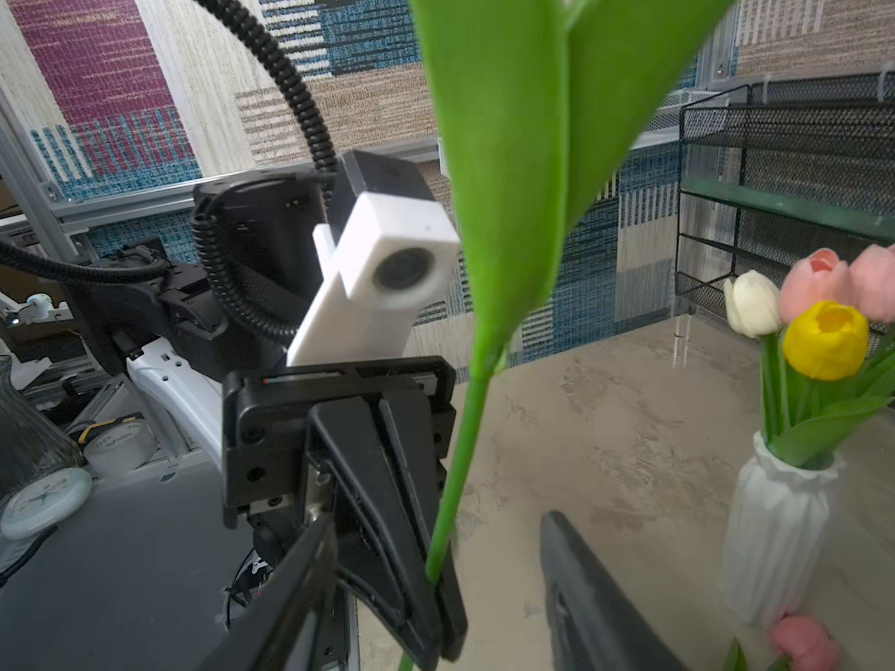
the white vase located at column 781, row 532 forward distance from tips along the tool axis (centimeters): 14.5
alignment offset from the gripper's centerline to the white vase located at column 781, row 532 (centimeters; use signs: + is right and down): [26.4, 19.1]
